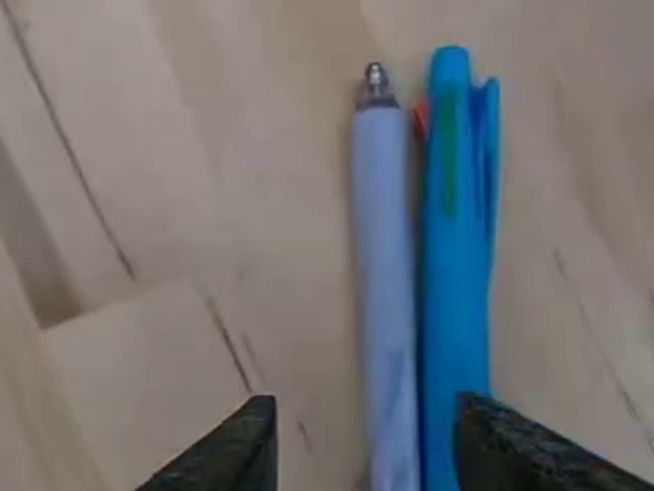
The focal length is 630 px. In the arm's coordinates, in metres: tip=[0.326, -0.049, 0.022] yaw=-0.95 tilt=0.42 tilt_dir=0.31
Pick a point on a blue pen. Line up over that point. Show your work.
Blue pen: at (465, 108)
Spot straight below the gripper: (335, 398)
Gap right in the picture ≈ 0.025 m
Gap up in the picture ≈ 0.061 m
Picture right, in the arm's axes = (cos(yaw), sin(yaw)) = (cos(-0.95), sin(-0.95)) = (0.582, -0.813)
Picture up, in the arm's axes = (-sin(yaw), cos(yaw)) = (0.813, 0.582)
Move = gap right × picture right + gap up × picture up = 0.025 × (0.582, -0.813) + 0.061 × (0.813, 0.582) = (0.064, 0.015) m
Target = tip + move = (0.326, -0.049) + (0.064, 0.015) = (0.390, -0.034) m
Length of the move = √(0.064² + 0.015²) = 0.066 m
Already lined up (within 0.02 m)? 0.066 ≥ 0.02, so no
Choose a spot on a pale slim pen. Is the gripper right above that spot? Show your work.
Pale slim pen: at (382, 128)
Spot straight below the gripper: (335, 398)
Gap right in the picture ≈ 0.007 m
Gap up in the picture ≈ 0.056 m
Picture right, in the arm's axes = (cos(yaw), sin(yaw)) = (cos(-0.95), sin(-0.95)) = (0.582, -0.813)
Picture up, in the arm's axes = (-sin(yaw), cos(yaw)) = (0.813, 0.582)
Move = gap right × picture right + gap up × picture up = 0.007 × (0.582, -0.813) + 0.056 × (0.813, 0.582) = (0.050, 0.027) m
Target = tip + move = (0.326, -0.049) + (0.050, 0.027) = (0.376, -0.022) m
Length of the move = √(0.050² + 0.027²) = 0.057 m
Lined up (within 0.02 m)? 0.057 ≥ 0.02, so no
